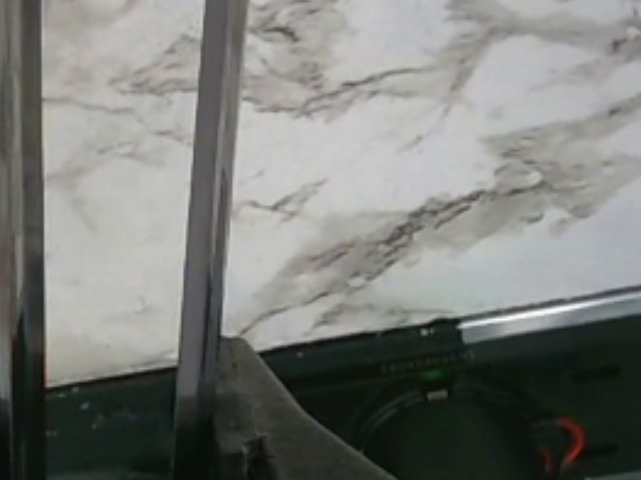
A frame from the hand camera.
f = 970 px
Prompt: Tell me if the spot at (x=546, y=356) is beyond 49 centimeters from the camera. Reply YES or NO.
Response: NO

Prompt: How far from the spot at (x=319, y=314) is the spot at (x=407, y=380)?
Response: roughly 4.1 centimeters

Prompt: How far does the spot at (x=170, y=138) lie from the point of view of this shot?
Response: About 29.8 centimeters.

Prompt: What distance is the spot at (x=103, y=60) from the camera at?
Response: Somewhere near 28.0 centimeters.

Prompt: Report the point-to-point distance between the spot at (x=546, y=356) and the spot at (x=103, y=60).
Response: approx 18.9 centimeters

